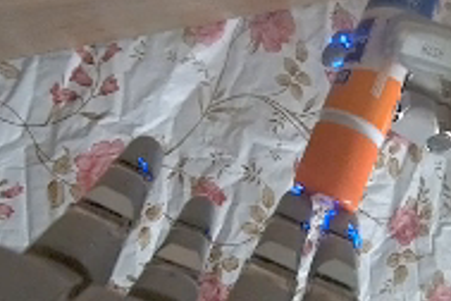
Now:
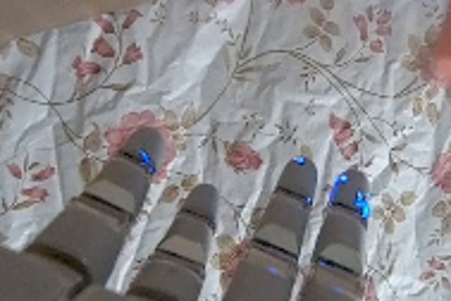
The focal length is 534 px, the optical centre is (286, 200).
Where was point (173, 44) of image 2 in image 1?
[149, 79]
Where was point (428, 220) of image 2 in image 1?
[382, 269]
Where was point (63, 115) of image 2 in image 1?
[36, 137]
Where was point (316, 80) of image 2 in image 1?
[284, 126]
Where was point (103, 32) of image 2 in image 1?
[83, 62]
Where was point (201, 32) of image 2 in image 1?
[178, 70]
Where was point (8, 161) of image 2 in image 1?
out of view
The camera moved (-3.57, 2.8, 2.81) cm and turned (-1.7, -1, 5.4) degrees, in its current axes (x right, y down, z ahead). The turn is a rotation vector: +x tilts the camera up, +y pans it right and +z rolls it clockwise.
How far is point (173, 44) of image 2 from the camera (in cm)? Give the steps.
Match in image 1: (149, 79)
Lens distortion: small, but non-square pixels can throw off triangulation
Depth by eye ≈ 60.5 cm
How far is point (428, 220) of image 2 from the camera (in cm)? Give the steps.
Match in image 1: (382, 269)
Lens distortion: small, but non-square pixels can throw off triangulation
Depth by eye ≈ 68.7 cm
